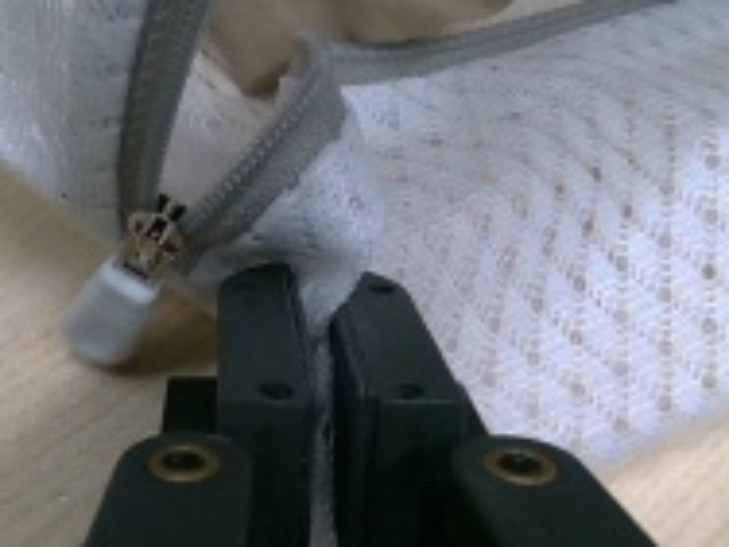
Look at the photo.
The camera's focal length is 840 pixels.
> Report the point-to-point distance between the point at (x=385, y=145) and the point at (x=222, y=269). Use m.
0.03m
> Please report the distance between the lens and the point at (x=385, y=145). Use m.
0.12m
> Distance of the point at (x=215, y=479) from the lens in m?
0.07m
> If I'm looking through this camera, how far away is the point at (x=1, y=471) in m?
0.10m
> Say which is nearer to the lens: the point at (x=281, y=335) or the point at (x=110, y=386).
the point at (x=281, y=335)
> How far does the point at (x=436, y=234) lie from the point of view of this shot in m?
0.11m
